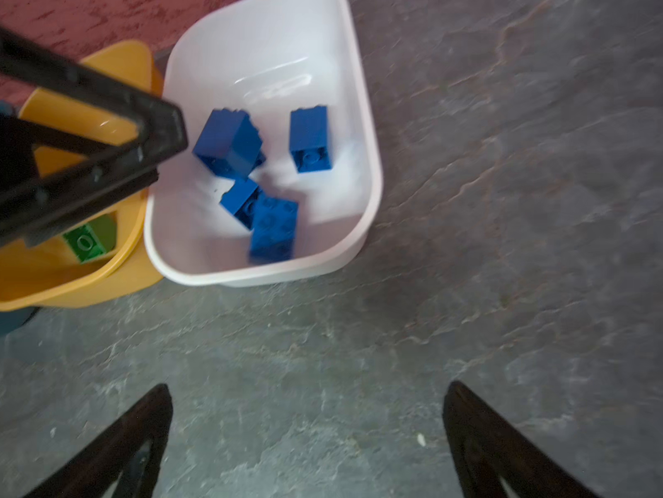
Query: If I widen the canvas only on the side opposite where the green block @ (x=91, y=239) lies relative to the gripper, do I extend the left or right edge?
Result: right
Query: If a tag for the gripper must sit beside it facing the green block @ (x=91, y=239), should it go on the gripper's left or right side?
Result: left
Query: If you stood in front of the camera, facing it, which way, right or left, would you turn your head to look straight at the yellow tub @ (x=22, y=277)?
Result: right
Query: Suppose two copies of the yellow tub @ (x=22, y=277) slid sideways at the same speed in opposite directions. Which way, left or right, is the one that exits the photo first going?
Result: left
